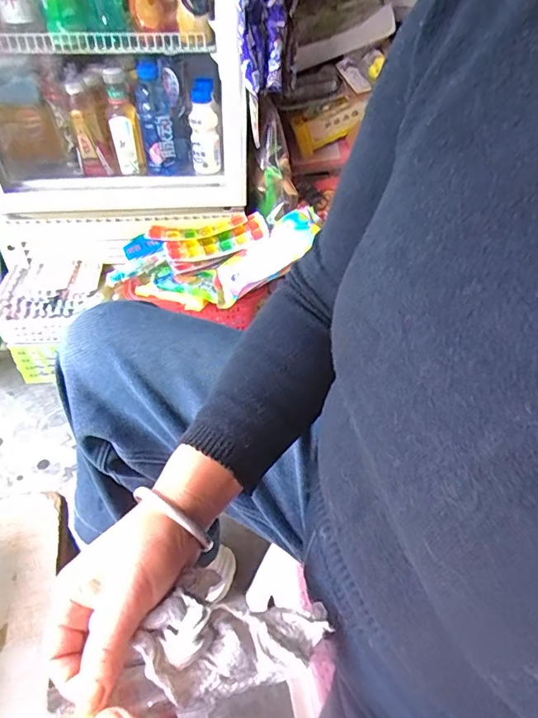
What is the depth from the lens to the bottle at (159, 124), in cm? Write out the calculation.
Edge pixels: (144, 58), (166, 175)
Physical span across the view ≈ 24.7 cm
Apparent span = √((166 − 144)² + (175 − 58)²) = 119 px
Focal length ≈ 490 px
Depth = focal length × physical span / apparent span = 490 × 24.7 / 119 = 101.7 cm
